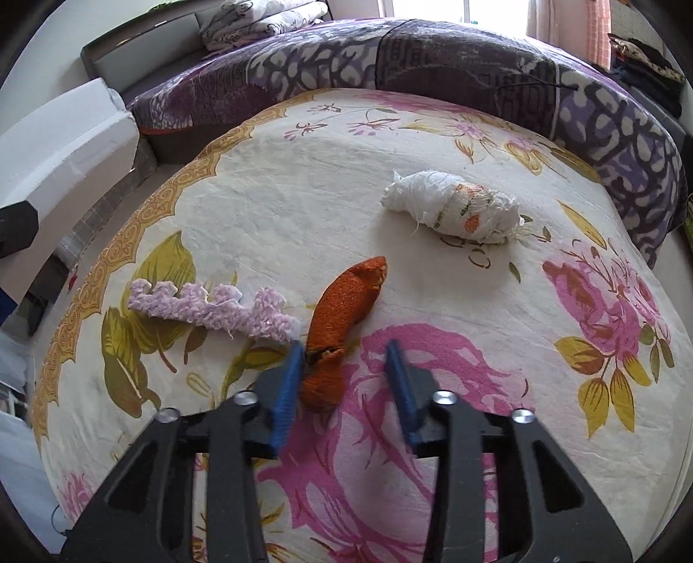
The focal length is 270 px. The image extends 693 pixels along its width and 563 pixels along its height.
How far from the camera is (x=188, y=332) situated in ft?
0.482

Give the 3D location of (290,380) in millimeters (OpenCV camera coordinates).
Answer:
(-20, 35, 91)

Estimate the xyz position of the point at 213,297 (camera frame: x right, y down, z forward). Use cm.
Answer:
(-7.9, 0.9, 14.5)

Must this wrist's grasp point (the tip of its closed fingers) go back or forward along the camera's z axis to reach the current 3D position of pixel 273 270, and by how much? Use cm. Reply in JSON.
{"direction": "forward", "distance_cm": 3.2}

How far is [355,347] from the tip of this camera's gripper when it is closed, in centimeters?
0.6

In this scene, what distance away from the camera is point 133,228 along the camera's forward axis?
8.85 inches

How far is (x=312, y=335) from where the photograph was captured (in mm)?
117

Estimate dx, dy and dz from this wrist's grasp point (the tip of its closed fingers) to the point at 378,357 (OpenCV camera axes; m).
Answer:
(0.014, 0.000, -0.003)

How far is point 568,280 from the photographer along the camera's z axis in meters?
0.123

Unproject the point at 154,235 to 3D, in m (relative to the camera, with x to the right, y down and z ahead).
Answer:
(-0.186, -0.047, 0.208)

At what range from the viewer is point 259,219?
18.7 centimetres

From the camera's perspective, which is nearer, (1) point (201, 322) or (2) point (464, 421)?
(2) point (464, 421)

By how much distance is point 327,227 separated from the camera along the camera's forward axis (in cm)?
17.2

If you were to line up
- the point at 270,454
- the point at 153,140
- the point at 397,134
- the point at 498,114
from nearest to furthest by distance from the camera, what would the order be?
the point at 270,454, the point at 397,134, the point at 498,114, the point at 153,140

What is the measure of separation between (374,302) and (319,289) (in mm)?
32

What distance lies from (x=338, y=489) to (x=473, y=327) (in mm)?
103

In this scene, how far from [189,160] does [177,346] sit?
0.968 m

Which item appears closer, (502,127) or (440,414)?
(440,414)

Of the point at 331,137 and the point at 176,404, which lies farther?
the point at 331,137

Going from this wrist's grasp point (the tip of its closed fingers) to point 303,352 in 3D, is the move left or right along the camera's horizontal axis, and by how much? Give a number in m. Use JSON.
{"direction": "left", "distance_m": 0.020}

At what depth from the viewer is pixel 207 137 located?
61.4 cm

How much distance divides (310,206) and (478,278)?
0.122 meters

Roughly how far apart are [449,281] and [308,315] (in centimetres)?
8.0

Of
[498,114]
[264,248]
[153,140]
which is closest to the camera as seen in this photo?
[264,248]

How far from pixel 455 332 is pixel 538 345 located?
0.161 ft

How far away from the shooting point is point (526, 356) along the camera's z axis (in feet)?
0.363

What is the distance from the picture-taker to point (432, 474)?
0.301 feet
